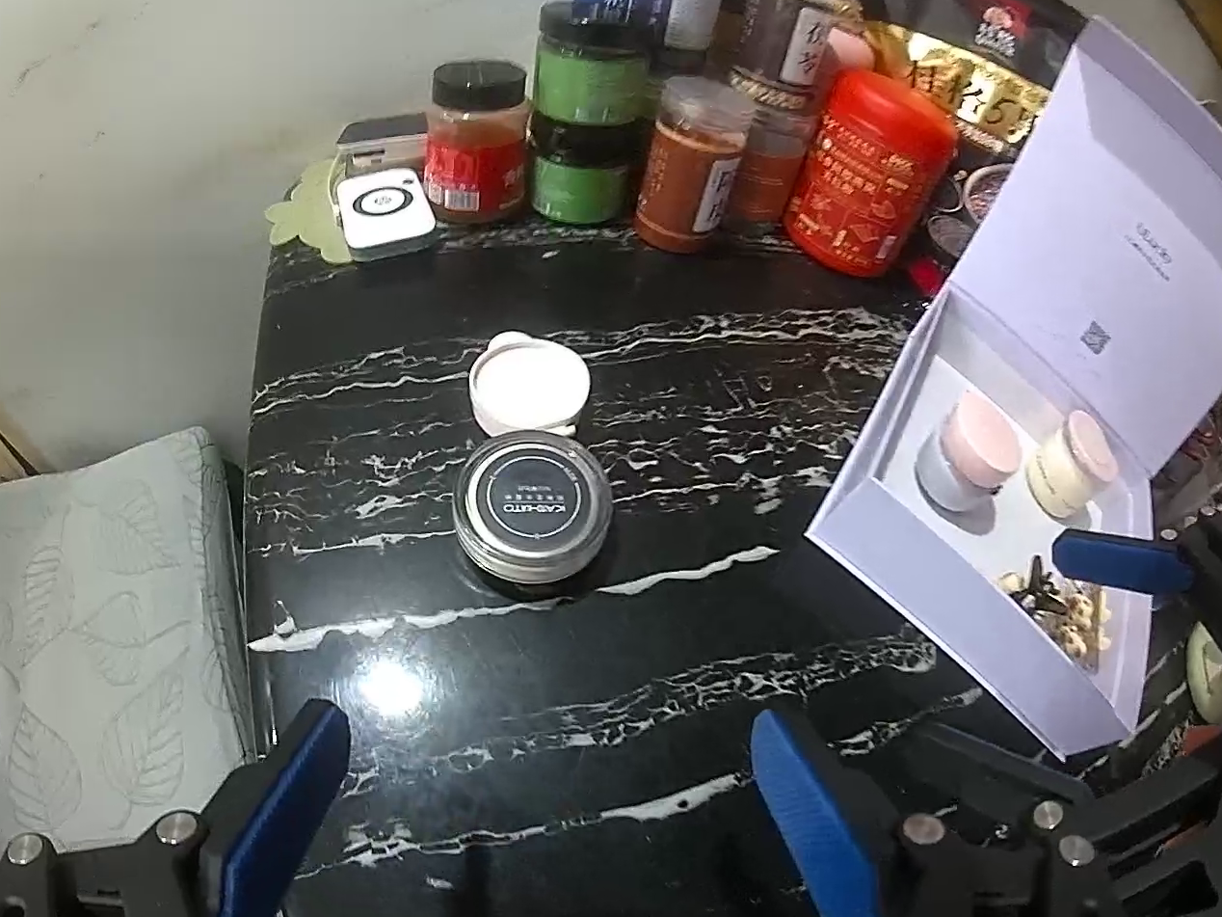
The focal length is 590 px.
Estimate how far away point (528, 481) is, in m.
0.25
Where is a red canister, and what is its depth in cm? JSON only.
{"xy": [866, 178], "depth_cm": 32.5}
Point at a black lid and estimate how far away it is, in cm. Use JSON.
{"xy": [531, 521], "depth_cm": 24.7}
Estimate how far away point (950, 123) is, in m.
0.29
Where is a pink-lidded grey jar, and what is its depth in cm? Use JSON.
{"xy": [972, 458], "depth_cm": 25.8}
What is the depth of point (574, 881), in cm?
21.5
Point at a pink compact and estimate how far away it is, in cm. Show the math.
Location: (529, 392)
Edge pixels: (468, 384), (590, 382)
Size in the image = sqrt((590 - 468)**2 + (384 - 382)**2) = 122 px
Physical size ~ 6.1 cm
Distance = focal length * physical size / size in the image = 590 * 6.1 / 122 = 29.5 cm
